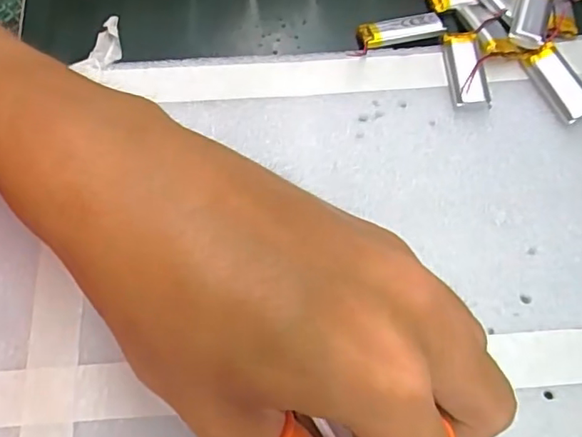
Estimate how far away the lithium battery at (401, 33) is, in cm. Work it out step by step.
Endpoints: (356, 39), (443, 23)
True size ≈ 4.4 cm
Size in pixels = √((443 − 356)² + (39 − 23)²) = 88 px
Focal length ≈ 560 px
Depth = focal length × true size / size in pixels = 560 × 4.4 / 88 = 28.0 cm
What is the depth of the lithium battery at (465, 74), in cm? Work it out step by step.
Endpoints: (457, 33), (472, 105)
True size ≈ 3.4 cm
Size in pixels = √((472 − 457)² + (105 − 33)²) = 74 px
Depth = focal length × true size / size in pixels = 560 × 3.4 / 74 = 25.7 cm
